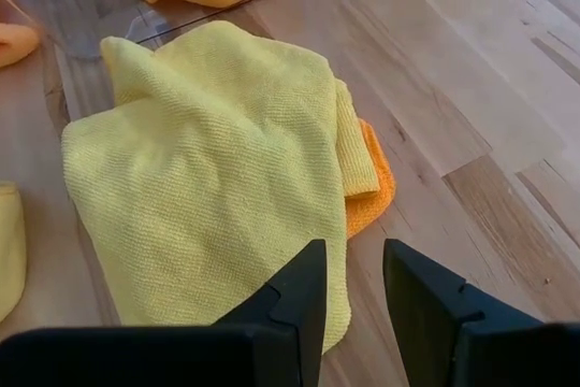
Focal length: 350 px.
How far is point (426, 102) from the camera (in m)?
0.261
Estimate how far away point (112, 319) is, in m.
0.206
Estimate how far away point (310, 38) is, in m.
0.297
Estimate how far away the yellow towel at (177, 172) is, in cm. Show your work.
Actual size ≈ 15.9 cm
Edges: (63, 158), (344, 194)
Size in the image = √((344 − 63)² + (194 − 158)²) = 283 px
Depth = focal length × actual size / size in the image = 350 × 15.9 / 283 = 19.7 cm
